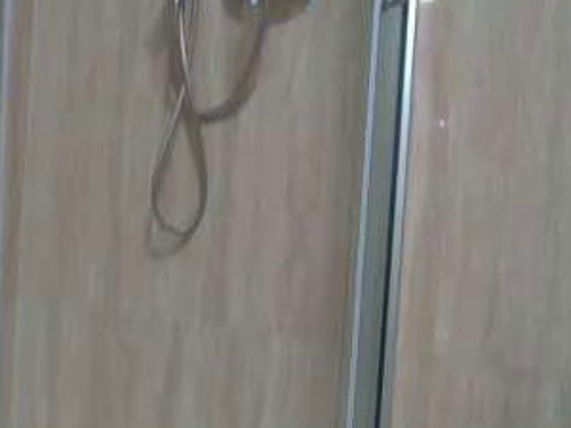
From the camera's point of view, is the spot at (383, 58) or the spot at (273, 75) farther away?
spot at (273, 75)
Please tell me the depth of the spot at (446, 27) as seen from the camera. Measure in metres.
1.37
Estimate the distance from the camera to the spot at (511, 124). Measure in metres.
1.34
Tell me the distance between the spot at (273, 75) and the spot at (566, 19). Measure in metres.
0.60
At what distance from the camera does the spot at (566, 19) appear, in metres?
1.35
